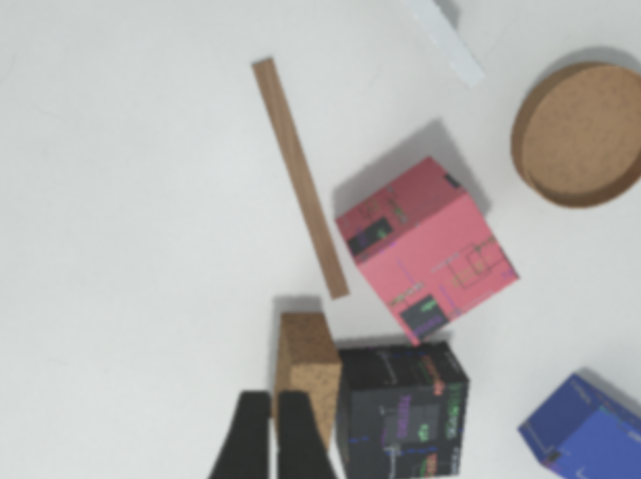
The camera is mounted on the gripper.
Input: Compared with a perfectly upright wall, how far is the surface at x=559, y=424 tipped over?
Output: 0 deg
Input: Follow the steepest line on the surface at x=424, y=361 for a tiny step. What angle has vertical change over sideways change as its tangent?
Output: 90 deg
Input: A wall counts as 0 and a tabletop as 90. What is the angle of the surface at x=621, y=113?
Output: 90 deg
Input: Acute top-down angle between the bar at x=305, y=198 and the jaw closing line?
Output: 71 deg
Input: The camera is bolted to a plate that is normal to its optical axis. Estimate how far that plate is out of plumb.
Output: 63 deg
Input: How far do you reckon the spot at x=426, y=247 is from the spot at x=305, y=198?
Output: 3.1 inches
